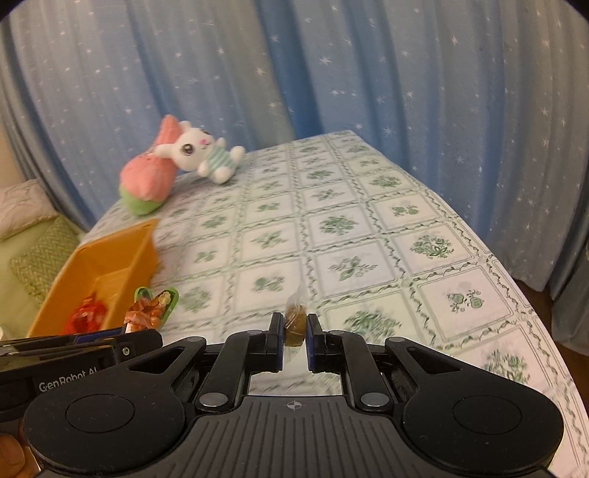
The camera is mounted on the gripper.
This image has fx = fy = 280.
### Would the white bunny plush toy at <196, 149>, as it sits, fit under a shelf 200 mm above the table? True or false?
True.

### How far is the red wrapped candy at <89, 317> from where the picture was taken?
309 mm.

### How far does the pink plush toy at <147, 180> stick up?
170 mm.

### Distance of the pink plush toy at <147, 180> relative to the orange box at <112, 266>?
200 mm.

